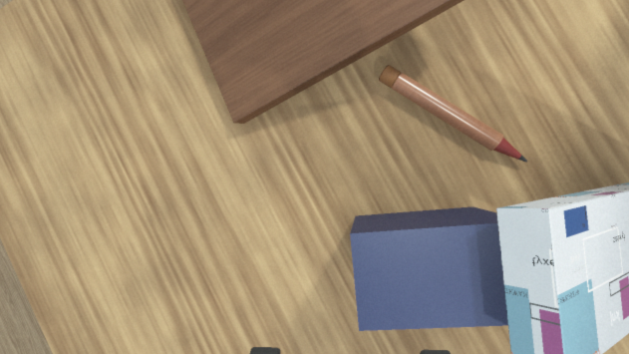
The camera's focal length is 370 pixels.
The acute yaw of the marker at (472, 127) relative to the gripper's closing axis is 33 deg.
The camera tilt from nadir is 8 deg.
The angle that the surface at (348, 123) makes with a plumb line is 90 deg.
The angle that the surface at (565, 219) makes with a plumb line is 50 deg.
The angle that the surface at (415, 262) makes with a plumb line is 90 deg.
